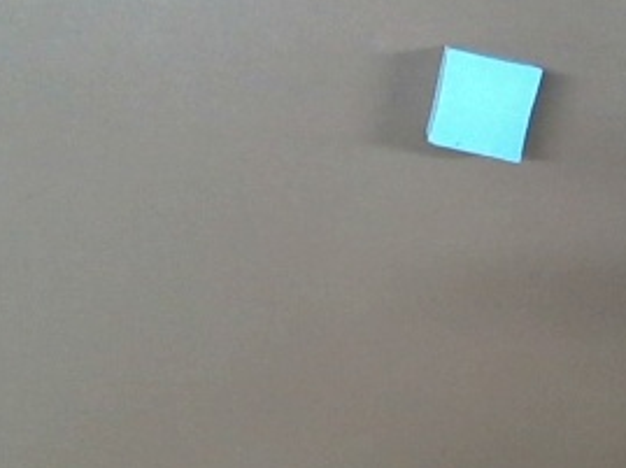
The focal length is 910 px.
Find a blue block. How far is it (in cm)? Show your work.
Position in the image: (482, 96)
Opposite edges: (474, 152), (494, 58)
Apparent span = √((494 − 474)² + (152 − 58)²) = 96 px
Physical span ≈ 5.9 cm
Distance from the camera = focal length × physical span / apparent span = 910 × 5.9 / 96 = 55.9 cm
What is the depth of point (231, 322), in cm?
64.6
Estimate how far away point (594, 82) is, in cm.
61.4
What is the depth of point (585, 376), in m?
0.66
